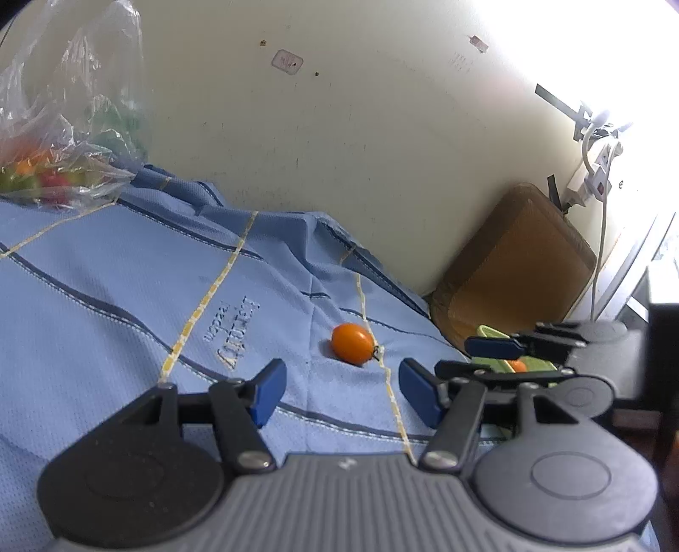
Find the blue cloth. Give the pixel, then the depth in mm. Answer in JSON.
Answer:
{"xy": [127, 306], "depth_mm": 158}

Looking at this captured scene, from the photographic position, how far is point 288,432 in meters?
0.158

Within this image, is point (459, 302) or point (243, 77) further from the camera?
point (459, 302)

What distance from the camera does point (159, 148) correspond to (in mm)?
312

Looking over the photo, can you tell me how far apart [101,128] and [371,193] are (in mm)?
337

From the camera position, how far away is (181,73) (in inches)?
10.65

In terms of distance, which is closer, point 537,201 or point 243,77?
point 243,77

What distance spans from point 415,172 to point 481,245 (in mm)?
156

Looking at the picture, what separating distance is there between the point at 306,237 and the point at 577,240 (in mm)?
499

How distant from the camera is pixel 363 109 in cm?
34.1

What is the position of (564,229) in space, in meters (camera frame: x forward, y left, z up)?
(0.456, -0.384, 0.111)

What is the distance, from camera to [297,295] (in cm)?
28.6

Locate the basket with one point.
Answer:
(509,363)

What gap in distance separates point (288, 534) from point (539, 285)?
600 mm

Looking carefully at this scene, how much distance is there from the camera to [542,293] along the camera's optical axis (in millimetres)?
525

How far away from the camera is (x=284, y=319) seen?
25.0cm

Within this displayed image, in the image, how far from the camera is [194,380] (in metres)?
0.149

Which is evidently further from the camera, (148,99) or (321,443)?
(148,99)

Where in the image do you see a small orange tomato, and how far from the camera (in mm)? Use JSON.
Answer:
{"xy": [353, 343], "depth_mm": 237}

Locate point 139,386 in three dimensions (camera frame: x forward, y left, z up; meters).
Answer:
(0.127, 0.103, -0.047)
